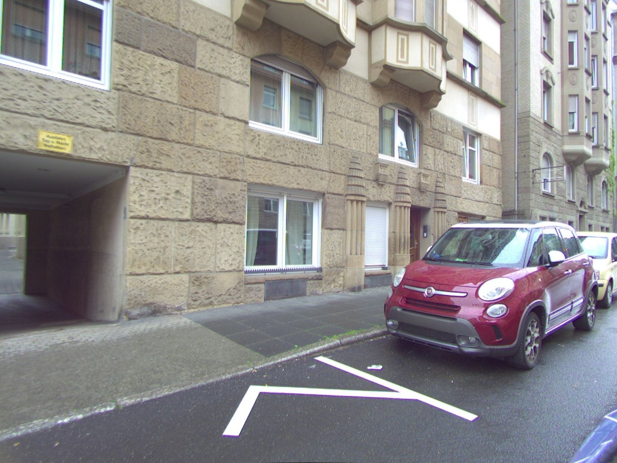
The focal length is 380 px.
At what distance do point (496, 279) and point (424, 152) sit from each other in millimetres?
7441

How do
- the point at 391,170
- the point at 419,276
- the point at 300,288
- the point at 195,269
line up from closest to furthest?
1. the point at 419,276
2. the point at 195,269
3. the point at 300,288
4. the point at 391,170

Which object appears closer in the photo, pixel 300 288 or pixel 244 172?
pixel 244 172

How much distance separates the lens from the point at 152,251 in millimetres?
6069

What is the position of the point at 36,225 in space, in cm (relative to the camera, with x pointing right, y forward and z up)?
(-902, 1272, 20)

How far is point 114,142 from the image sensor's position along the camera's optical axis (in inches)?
225

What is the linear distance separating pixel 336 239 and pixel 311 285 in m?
1.21

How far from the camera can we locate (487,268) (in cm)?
445

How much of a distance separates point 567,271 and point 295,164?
16.5 ft

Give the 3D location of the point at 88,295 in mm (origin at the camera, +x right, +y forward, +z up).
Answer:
(-4429, 7741, -1247)

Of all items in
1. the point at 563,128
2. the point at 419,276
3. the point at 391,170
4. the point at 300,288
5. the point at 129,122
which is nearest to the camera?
the point at 419,276

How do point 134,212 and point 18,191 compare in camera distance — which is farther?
point 18,191

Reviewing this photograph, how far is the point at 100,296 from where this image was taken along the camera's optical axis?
7009 millimetres

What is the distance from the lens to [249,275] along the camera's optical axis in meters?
7.28

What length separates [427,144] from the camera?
1119cm

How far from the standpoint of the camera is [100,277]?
23.1 ft

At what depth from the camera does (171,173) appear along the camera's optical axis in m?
6.24

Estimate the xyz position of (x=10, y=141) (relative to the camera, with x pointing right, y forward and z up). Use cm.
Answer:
(-381, 489, 110)

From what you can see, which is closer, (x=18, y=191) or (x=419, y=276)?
(x=419, y=276)

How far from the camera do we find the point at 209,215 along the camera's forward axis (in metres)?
6.69

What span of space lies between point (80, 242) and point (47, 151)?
4.05 meters

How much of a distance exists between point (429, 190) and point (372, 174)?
260cm

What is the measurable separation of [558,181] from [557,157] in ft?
3.65
